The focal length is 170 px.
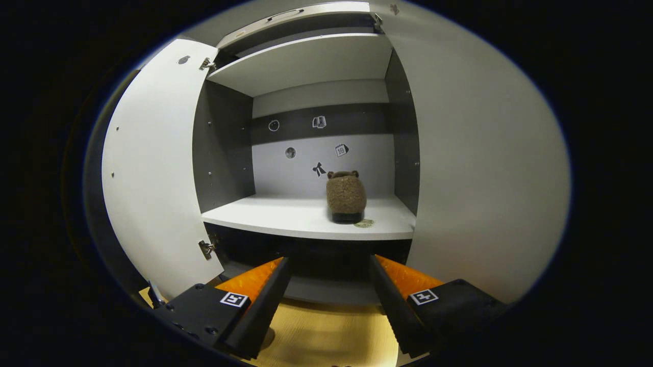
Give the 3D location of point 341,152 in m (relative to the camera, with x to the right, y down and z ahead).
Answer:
(0.042, -0.127, 0.497)

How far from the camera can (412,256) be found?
20.9 cm

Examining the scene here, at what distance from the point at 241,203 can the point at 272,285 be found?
16.58 inches

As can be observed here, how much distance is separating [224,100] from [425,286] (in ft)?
2.096

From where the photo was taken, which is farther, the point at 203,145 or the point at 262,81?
the point at 262,81

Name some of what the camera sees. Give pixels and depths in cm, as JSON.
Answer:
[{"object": "cabinet", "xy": [306, 213], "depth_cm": 34.6}]

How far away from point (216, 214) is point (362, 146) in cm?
47.0

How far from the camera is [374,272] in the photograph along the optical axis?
0.401 feet

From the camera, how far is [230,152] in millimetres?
445

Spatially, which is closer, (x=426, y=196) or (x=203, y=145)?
(x=426, y=196)

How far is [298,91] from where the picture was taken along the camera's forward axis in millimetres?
483

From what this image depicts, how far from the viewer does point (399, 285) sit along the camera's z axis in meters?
0.087

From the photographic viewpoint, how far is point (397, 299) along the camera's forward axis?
0.070 metres

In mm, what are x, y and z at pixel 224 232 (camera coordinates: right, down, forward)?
(-299, 148, 387)

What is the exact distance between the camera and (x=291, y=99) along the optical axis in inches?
19.42

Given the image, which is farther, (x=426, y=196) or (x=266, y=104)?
(x=266, y=104)

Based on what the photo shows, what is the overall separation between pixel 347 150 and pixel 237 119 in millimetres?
400

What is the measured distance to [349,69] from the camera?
373mm
